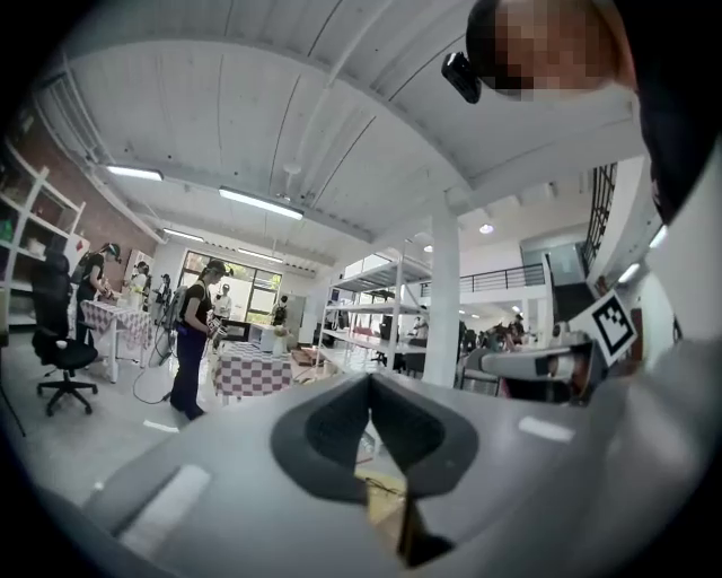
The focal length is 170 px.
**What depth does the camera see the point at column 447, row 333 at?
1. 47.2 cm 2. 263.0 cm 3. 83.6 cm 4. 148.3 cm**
4. 148.3 cm

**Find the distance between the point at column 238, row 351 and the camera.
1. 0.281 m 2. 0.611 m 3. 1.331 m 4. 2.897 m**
3. 1.331 m

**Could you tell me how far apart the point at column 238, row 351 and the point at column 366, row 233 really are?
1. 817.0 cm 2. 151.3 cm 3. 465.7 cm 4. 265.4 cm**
4. 265.4 cm

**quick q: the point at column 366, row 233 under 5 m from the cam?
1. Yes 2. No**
1. Yes

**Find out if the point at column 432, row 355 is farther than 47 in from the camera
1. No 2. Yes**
2. Yes

